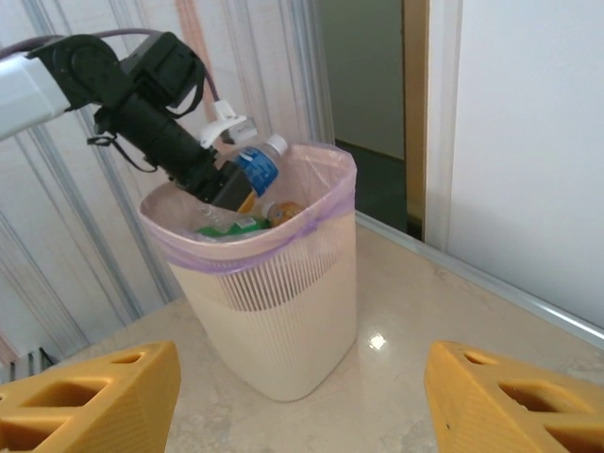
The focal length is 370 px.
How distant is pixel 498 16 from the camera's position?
551 mm

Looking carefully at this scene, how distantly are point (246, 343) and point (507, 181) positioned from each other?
20.58 inches

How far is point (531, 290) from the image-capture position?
70.0 cm

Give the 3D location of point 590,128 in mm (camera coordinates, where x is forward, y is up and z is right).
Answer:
(513, 133, 405)

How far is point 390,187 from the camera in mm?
2678

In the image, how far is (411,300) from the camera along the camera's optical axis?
670 millimetres

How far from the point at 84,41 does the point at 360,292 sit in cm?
56.9

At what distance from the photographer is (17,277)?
0.655 metres

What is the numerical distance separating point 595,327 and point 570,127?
310 millimetres

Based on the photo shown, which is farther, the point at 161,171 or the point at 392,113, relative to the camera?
the point at 392,113

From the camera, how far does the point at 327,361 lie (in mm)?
539

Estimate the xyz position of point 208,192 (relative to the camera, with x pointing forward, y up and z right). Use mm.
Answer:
(455, 39, -112)

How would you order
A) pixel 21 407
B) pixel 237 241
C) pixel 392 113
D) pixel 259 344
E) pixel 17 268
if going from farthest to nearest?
pixel 392 113
pixel 17 268
pixel 259 344
pixel 237 241
pixel 21 407

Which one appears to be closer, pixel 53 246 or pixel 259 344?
pixel 259 344

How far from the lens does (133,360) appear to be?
0.265 ft

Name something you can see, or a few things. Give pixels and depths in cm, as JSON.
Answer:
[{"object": "Pocari Sweat bottle", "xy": [257, 168], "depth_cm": 51.3}]

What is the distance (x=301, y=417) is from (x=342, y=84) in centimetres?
293.4

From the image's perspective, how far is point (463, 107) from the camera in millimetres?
665
